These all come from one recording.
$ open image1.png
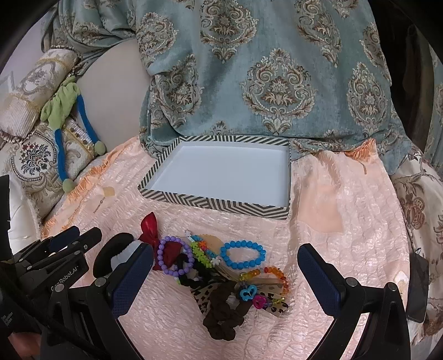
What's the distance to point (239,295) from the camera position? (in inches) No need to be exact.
approximately 8 inches
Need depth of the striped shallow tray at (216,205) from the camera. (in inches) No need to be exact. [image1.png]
approximately 13 inches
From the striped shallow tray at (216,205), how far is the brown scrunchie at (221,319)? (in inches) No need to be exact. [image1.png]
approximately 8 inches
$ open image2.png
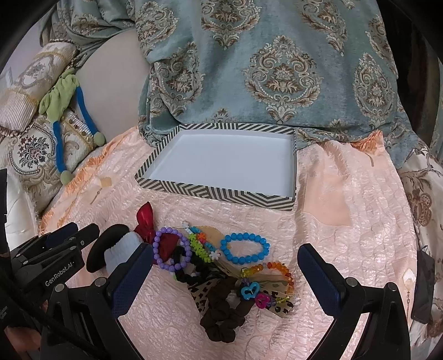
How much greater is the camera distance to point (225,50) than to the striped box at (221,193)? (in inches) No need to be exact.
approximately 2 inches
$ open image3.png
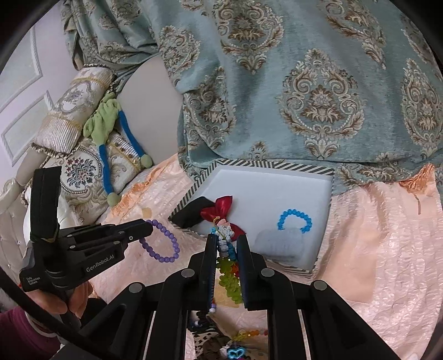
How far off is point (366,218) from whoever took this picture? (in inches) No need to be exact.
approximately 9 inches
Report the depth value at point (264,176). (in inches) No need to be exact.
approximately 16 inches
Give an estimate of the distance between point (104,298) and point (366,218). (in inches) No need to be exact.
approximately 25 inches
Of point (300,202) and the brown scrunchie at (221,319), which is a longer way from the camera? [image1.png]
point (300,202)
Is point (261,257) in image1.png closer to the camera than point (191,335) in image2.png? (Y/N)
N
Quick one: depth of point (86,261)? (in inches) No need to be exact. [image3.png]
approximately 4 inches
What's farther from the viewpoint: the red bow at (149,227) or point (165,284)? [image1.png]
the red bow at (149,227)
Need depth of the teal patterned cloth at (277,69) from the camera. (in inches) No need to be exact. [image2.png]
approximately 14 inches
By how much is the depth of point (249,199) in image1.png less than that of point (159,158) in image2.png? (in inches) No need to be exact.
3 inches
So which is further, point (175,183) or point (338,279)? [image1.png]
point (175,183)
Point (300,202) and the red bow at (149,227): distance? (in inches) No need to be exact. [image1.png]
approximately 11 inches
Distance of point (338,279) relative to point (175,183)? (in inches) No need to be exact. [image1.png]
approximately 16 inches
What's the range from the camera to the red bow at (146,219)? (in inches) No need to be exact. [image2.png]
approximately 10 inches
